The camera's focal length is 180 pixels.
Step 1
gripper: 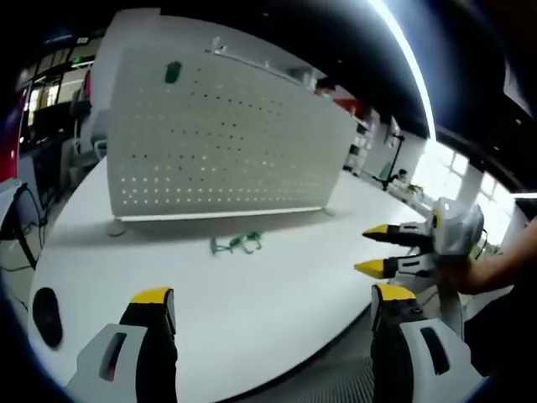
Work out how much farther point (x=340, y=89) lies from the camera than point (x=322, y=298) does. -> 3.029 m
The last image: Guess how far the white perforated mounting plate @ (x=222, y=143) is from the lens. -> 0.358 m
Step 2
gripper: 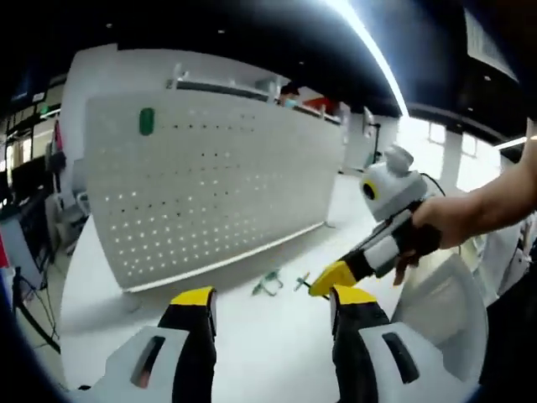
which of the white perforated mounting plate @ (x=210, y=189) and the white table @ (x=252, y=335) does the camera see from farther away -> The white perforated mounting plate
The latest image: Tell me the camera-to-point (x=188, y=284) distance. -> 0.326 m
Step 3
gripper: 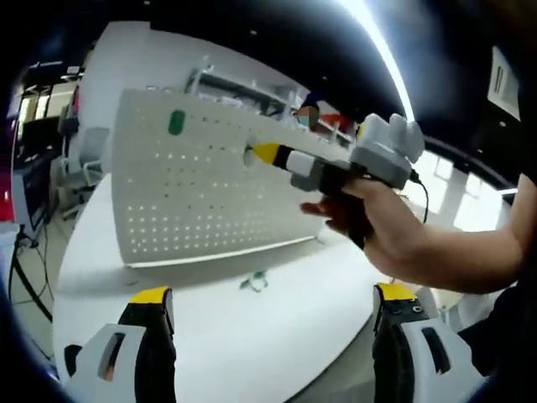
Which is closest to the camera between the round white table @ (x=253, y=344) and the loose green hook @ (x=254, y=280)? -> The round white table
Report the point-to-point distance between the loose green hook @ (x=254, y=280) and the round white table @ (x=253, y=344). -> 0.177 m
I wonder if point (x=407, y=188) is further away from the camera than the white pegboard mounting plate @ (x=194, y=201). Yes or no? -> Yes
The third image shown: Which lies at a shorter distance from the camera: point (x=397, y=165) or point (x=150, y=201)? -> Point (x=397, y=165)
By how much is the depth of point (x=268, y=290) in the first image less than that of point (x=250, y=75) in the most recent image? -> 2.166 m
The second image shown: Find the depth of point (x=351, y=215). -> 0.790 m
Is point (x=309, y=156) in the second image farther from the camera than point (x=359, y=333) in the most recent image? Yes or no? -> Yes
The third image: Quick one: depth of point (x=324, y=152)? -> 0.542 m
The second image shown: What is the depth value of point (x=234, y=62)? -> 2.312 m
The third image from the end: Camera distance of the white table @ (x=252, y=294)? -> 0.271 m
